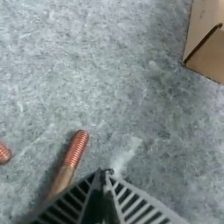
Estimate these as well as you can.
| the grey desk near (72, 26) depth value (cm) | 26.1 |
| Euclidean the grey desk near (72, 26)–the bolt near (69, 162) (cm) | 11.5 |
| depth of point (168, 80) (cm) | 26.8 |
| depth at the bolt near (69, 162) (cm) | 19.8 |
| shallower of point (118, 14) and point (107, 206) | point (107, 206) |
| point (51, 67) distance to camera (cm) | 23.6 |
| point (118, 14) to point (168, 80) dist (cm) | 7.2 |
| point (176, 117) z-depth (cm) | 25.3 |
